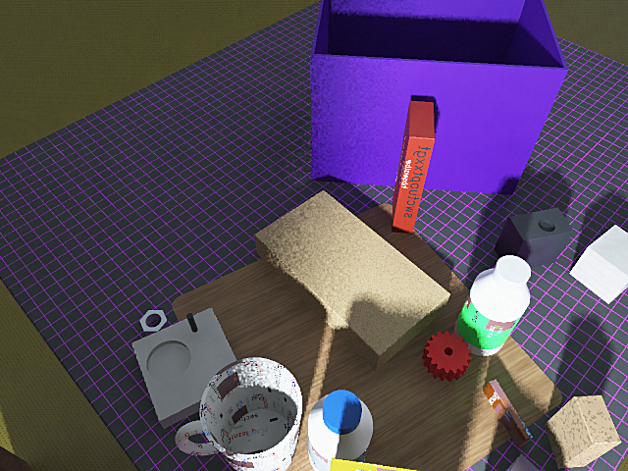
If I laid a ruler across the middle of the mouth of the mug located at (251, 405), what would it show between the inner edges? 74 millimeters
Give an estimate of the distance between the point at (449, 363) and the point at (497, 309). 78 millimeters
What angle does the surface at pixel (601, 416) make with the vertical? 90 degrees
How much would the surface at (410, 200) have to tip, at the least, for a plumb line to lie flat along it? 0 degrees
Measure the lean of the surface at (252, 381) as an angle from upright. 4 degrees
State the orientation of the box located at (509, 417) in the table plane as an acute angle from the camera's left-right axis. 69 degrees
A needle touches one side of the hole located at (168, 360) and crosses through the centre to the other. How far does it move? 44 millimeters
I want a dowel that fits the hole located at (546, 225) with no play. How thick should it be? 18 millimeters
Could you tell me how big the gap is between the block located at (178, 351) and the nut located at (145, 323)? 4 millimeters
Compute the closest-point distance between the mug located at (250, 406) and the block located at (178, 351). 23 millimeters
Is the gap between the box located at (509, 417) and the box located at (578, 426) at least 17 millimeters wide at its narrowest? yes
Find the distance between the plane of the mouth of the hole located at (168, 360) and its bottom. 7 millimeters
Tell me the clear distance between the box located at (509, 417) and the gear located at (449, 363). 23 millimeters
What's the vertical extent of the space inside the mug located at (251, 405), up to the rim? 94 millimeters
